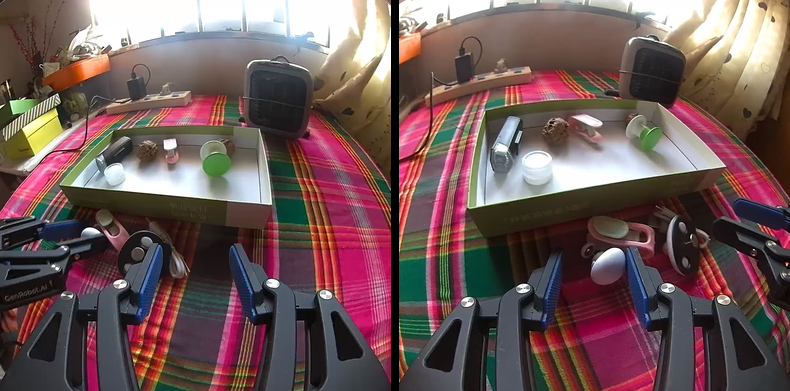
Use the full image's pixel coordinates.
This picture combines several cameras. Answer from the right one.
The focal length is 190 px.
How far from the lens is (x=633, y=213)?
15.9 centimetres

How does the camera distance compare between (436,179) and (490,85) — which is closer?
(436,179)

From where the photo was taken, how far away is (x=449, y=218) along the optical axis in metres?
0.127

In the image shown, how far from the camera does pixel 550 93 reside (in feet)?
1.017

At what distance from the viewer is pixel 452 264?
106 millimetres

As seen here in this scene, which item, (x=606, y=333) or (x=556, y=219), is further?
(x=556, y=219)

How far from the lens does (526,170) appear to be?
0.150 m

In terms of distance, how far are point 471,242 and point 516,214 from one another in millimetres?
49

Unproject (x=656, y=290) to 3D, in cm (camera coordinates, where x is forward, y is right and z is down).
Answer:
(7.6, 2.8, 4.3)

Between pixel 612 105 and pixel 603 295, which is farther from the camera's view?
pixel 612 105

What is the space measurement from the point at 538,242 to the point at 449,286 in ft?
0.254

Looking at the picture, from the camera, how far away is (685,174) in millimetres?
150

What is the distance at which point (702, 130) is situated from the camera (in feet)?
1.038

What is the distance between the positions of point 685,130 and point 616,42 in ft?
1.512

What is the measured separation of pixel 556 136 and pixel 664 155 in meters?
0.130

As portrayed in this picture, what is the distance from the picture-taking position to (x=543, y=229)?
137 millimetres

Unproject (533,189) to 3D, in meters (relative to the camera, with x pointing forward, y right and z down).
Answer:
(0.158, -0.052, -0.005)

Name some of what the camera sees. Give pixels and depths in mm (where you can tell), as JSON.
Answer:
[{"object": "plaid cloth", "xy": [423, 271]}, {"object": "pink clip", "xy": [622, 232], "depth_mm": 120}, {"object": "green box", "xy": [563, 209], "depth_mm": 126}, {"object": "black disc", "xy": [684, 249], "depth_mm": 122}, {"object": "egg", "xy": [608, 265], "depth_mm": 106}]
